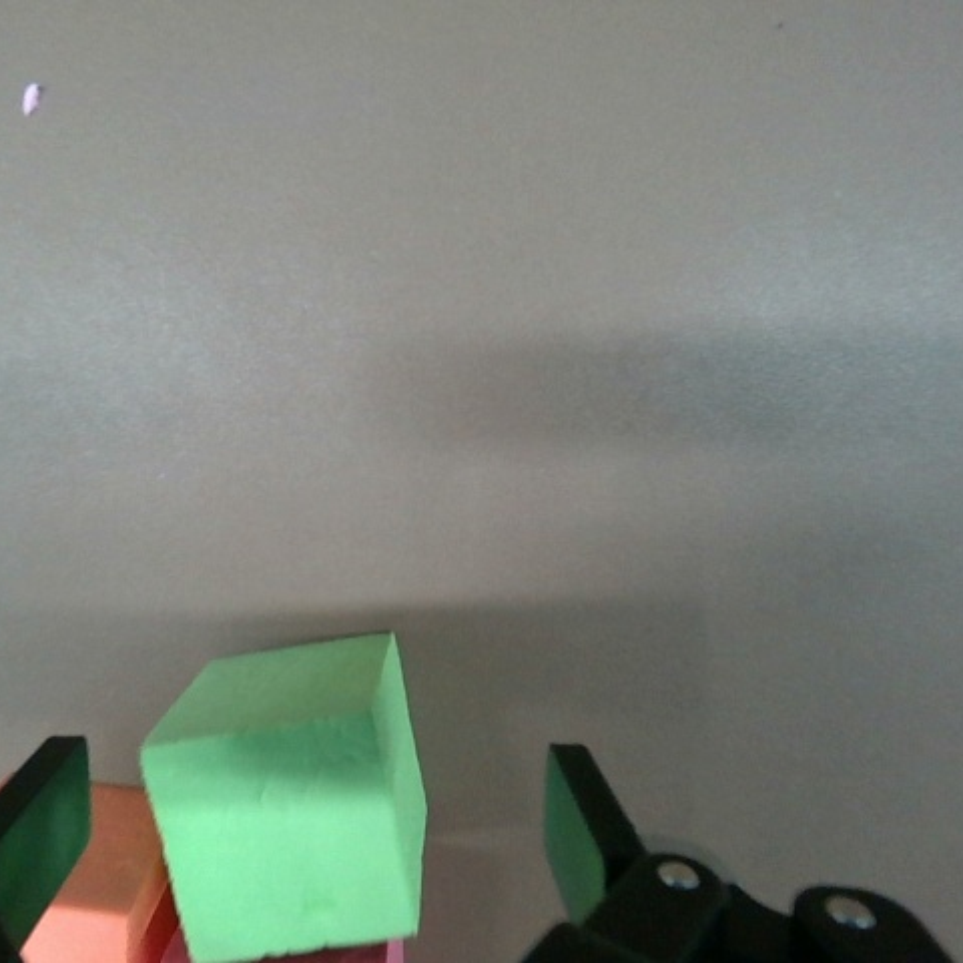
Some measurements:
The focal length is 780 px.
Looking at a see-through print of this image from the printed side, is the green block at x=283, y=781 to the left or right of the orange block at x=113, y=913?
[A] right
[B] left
A
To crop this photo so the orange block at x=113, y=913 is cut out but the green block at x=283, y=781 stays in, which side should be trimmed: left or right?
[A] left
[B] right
A
